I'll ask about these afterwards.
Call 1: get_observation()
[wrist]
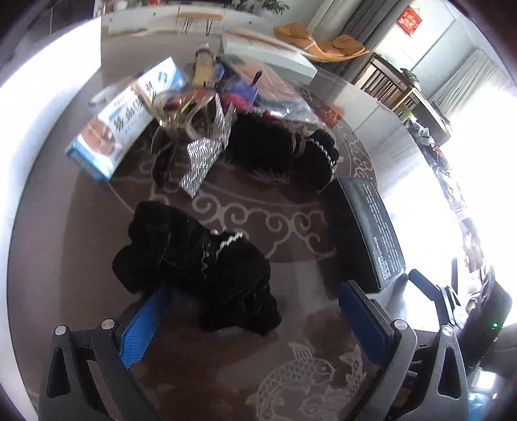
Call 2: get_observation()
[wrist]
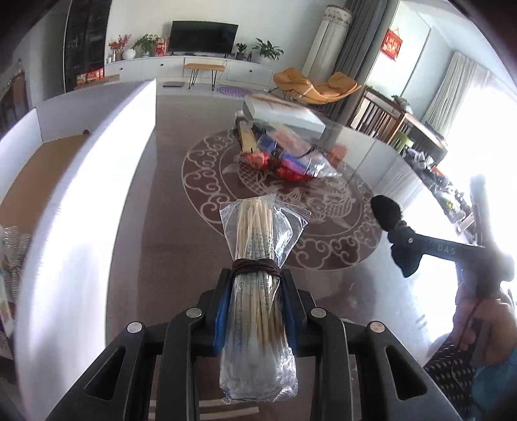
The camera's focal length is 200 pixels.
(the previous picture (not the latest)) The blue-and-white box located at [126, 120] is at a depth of 113 millimeters.
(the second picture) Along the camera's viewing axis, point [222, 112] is 412 millimeters out.
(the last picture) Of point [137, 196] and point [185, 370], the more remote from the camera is point [137, 196].
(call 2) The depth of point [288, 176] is 295 millimeters.
